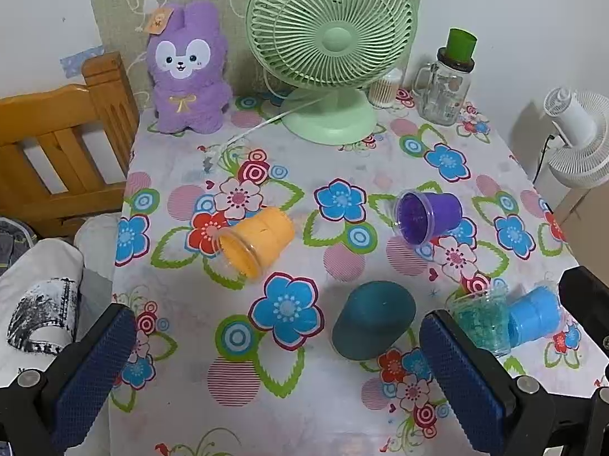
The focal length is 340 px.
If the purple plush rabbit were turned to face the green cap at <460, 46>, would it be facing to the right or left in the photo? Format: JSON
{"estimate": "right"}
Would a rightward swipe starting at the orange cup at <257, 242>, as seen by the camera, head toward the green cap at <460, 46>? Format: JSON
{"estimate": "yes"}
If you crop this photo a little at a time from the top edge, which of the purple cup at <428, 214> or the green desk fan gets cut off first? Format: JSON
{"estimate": "the green desk fan"}
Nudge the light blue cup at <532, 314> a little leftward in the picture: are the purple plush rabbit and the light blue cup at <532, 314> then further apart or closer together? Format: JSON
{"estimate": "closer together"}
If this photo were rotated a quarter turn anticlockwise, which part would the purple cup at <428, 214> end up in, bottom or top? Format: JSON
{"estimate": "top"}
